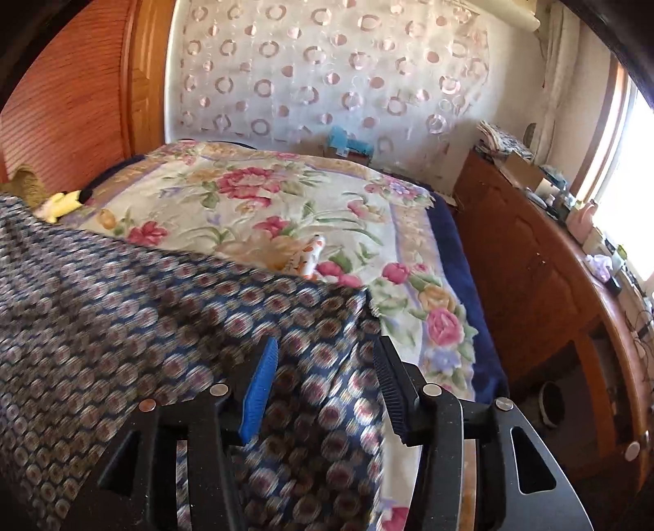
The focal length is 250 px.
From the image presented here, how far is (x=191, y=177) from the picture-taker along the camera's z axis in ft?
2.717

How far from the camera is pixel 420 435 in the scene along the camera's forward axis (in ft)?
0.208

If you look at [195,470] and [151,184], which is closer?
[195,470]

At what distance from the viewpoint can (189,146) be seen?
3.296 feet

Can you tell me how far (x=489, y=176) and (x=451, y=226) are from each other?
699 mm

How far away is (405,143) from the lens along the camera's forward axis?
1.511 meters

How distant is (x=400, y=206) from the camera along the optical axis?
963 mm

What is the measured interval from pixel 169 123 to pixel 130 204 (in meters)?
1.474

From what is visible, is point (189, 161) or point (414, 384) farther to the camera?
point (189, 161)

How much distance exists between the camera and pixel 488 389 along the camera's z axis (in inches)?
17.08

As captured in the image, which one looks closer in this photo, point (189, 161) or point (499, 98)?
point (189, 161)

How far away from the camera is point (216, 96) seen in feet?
4.488

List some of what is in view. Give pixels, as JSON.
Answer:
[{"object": "wooden cabinet", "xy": [544, 277]}]

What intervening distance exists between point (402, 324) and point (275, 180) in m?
0.694

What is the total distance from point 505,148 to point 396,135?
0.747m

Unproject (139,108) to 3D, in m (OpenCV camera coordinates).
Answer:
(-1.296, -1.180, 1.100)

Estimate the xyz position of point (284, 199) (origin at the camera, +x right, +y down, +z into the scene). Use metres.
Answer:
(-0.136, -0.263, 0.818)

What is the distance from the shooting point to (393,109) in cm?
137.7
